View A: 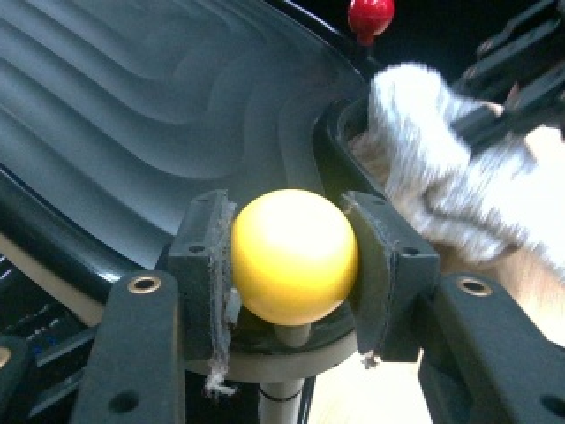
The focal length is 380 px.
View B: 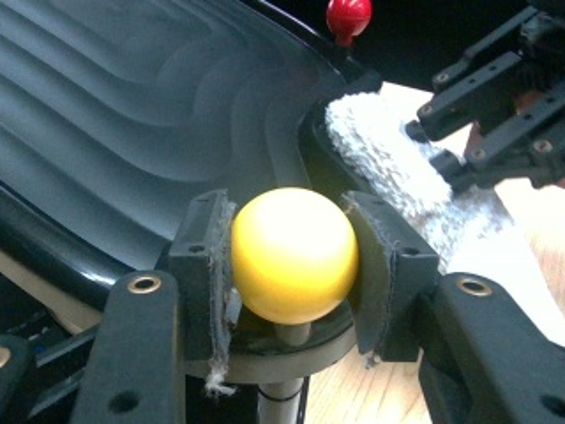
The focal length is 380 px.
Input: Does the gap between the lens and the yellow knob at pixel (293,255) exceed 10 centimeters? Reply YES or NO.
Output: NO
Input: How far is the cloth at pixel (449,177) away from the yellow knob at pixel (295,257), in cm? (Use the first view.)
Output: 15.3 centimeters
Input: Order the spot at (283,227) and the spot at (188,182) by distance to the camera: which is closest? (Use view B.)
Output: The spot at (283,227)
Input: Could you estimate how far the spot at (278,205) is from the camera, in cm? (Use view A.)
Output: 9.3 centimeters
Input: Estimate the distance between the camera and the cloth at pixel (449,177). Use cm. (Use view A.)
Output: 20.9 centimeters
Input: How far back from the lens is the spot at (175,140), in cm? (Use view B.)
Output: 16.4 centimeters
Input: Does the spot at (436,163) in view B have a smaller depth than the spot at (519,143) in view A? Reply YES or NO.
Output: YES
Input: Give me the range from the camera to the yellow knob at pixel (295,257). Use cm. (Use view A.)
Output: 8.4 centimeters
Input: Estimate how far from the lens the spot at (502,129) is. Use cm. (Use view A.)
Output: 20.5 centimeters
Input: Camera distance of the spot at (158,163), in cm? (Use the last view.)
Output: 15.0 centimeters
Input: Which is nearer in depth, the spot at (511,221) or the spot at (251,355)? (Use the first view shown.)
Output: The spot at (251,355)
